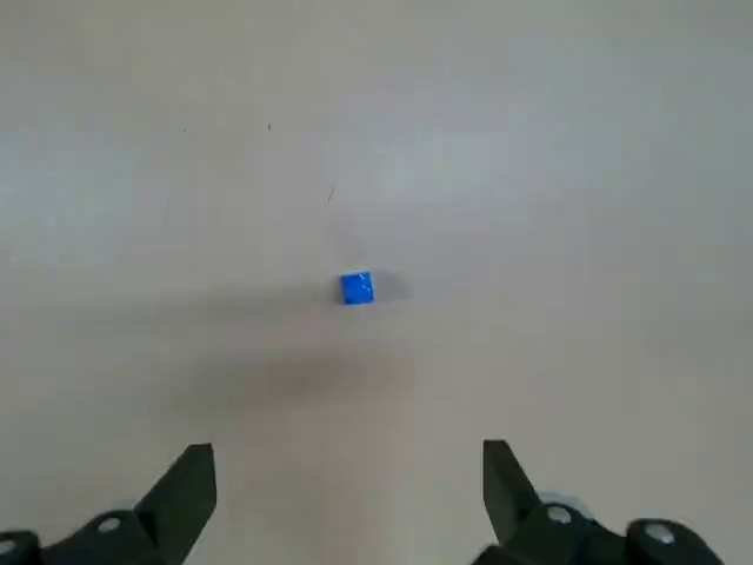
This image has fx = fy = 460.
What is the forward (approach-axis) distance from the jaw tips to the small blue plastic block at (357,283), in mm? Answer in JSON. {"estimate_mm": 328}
